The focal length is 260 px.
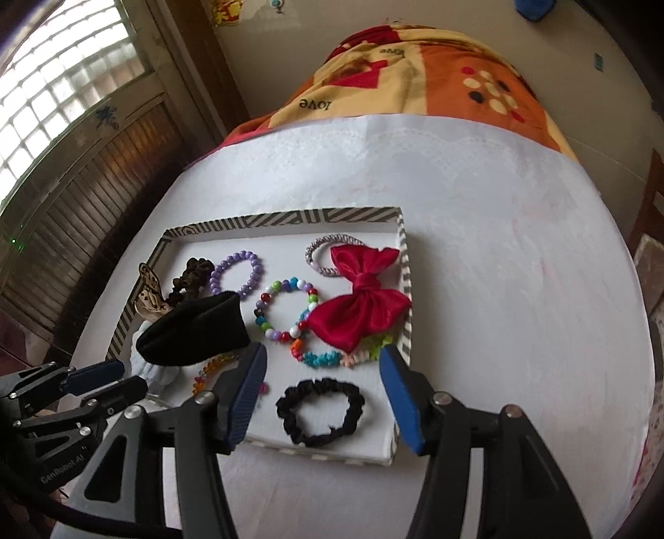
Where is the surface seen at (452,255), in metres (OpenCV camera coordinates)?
(0.135, -0.029, 0.235)

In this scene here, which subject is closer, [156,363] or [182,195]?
[156,363]

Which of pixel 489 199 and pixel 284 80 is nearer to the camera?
pixel 489 199

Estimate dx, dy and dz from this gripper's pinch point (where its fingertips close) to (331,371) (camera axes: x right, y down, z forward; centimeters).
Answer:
(0.7, 3.6, 7.2)

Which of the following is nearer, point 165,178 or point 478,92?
point 478,92

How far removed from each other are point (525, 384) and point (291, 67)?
0.793 metres

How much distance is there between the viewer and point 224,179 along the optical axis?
0.378 m

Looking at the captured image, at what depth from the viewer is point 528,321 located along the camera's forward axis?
0.583 feet

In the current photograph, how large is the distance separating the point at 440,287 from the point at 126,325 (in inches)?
14.54

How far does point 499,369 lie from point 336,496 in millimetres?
167

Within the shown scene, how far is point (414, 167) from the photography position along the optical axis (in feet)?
0.890

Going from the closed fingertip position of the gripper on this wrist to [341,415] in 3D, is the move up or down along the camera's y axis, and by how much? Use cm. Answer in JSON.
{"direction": "down", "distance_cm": 6.6}

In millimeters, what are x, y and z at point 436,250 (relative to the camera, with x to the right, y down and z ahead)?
(120, -34, 244)

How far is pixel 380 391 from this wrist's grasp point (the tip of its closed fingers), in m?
0.086

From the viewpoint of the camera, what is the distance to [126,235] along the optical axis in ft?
1.545

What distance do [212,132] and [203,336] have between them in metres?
0.697

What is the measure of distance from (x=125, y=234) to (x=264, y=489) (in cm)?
59.8

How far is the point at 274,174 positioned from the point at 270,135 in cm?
9.1

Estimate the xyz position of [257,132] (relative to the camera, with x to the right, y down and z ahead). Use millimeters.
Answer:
(-108, -259, 373)

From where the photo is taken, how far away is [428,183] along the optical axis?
0.265 metres

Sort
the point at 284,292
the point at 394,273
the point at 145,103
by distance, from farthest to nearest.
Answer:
the point at 145,103 > the point at 284,292 > the point at 394,273

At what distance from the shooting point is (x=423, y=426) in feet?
0.220

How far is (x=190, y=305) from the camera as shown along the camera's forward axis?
0.203 meters

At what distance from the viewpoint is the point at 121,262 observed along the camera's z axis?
38.1 centimetres

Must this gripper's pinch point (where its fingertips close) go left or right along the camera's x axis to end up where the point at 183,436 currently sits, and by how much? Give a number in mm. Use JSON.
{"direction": "left", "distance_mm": 41}

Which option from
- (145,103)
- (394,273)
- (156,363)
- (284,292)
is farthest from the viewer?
(145,103)

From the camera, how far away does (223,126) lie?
0.623 m
